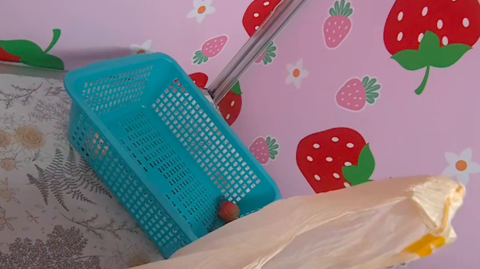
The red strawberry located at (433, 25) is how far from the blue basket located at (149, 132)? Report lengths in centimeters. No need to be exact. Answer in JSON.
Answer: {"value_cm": 57}
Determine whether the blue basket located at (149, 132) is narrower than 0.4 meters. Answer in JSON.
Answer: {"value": true}
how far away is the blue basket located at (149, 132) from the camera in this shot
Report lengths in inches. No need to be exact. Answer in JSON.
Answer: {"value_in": 28}
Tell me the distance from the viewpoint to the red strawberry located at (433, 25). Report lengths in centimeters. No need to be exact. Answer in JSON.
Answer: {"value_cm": 69}
